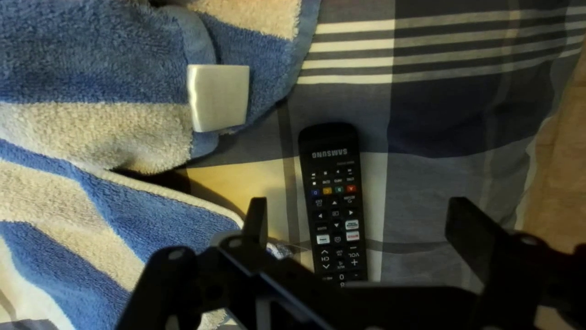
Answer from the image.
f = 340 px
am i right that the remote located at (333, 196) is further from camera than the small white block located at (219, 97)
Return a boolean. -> True
